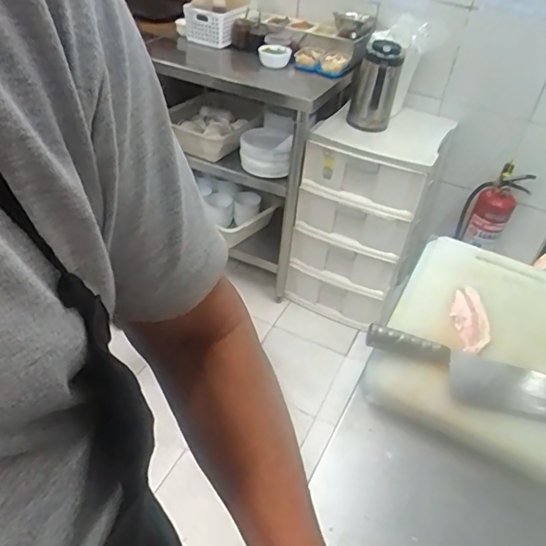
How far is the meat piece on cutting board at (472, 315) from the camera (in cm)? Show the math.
Endpoints: (458, 288), (481, 350)
Physical span: about 9.9 cm
Apparent span = sqrt((481 - 458)^2 + (350 - 288)^2) = 66 px
Focal length: about 490 px
Distance from the camera = focal length * physical span / apparent span = 490 * 9.9 / 66 = 73.5 cm
